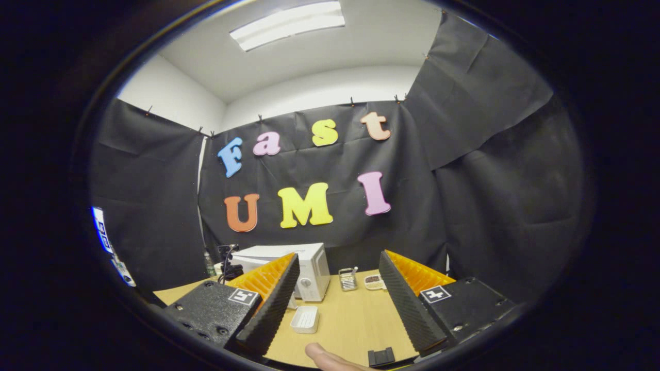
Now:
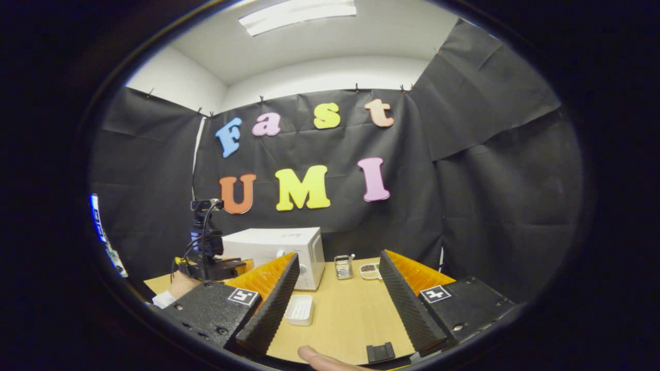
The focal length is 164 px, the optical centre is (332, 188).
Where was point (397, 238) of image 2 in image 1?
[402, 248]
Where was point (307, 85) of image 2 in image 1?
[303, 102]
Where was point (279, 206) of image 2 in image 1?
[283, 223]
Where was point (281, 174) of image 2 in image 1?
[283, 193]
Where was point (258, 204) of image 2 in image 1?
[262, 222]
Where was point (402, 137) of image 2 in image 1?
[400, 149]
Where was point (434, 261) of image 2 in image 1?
[440, 267]
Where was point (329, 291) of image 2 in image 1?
[334, 302]
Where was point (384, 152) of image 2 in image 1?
[383, 165]
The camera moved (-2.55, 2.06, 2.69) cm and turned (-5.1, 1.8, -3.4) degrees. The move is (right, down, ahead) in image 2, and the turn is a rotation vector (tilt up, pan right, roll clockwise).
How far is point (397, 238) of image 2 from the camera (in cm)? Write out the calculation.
Match in image 1: (402, 248)
Lens distortion: too large to triangulate
Estimated depth ≈ 94.0 cm
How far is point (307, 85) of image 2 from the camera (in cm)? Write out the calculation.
Match in image 1: (303, 102)
Lens distortion: too large to triangulate
Estimated depth ≈ 143.1 cm
